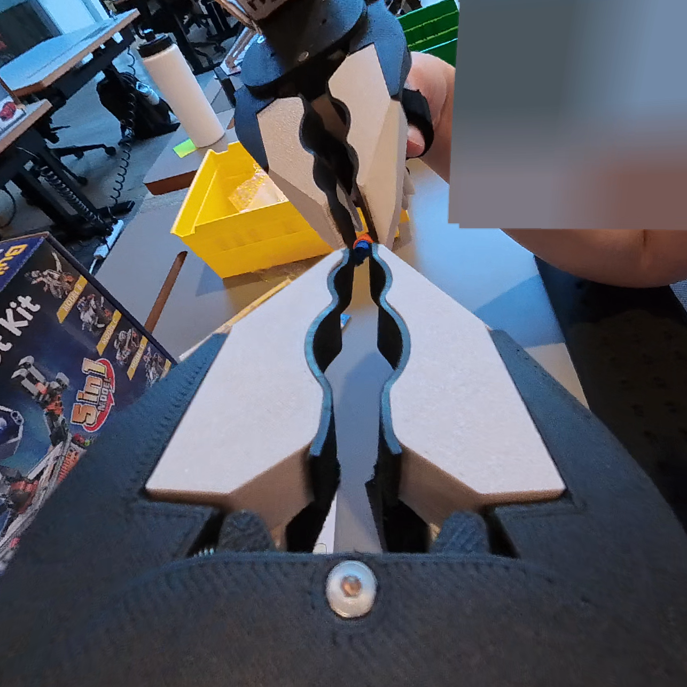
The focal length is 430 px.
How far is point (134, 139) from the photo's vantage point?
333.1 cm

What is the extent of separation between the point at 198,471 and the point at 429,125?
18.2 centimetres

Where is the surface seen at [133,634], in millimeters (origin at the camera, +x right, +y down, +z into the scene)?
(-22, 31, 53)

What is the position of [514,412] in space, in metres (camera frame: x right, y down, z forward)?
(0.031, 0.012, 0.077)

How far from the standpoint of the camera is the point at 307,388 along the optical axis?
0.276ft

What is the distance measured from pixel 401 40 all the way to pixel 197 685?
8.20 inches

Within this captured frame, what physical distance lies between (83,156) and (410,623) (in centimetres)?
423.2

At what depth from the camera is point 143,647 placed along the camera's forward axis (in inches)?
2.03

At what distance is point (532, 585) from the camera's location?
0.05m

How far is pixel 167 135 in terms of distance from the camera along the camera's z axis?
3.21 m

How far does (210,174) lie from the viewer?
25.53 inches

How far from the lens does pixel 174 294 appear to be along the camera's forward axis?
0.64 m

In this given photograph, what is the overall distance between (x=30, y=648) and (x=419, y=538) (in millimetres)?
325

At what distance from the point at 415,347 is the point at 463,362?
0.01m

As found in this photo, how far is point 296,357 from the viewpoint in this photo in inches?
3.57

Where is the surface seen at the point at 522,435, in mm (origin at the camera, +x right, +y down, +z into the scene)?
(30, 15, 74)

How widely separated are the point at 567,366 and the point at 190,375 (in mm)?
376

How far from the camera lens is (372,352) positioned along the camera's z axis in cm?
46.2
